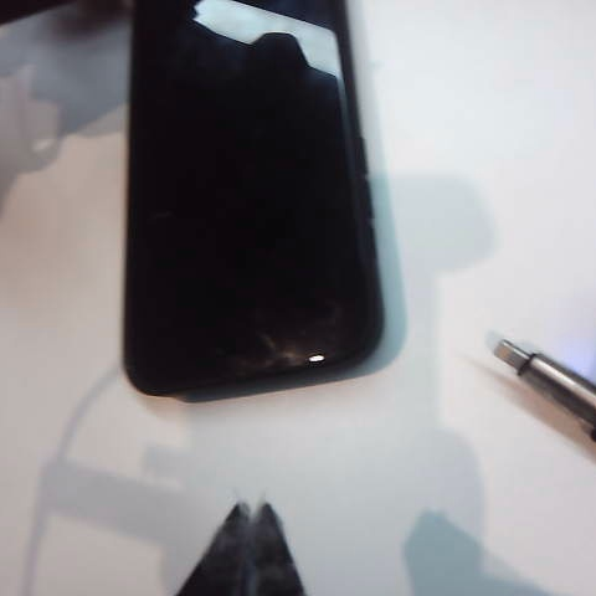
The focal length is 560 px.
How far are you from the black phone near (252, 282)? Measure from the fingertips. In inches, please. Approximately 3.1 in
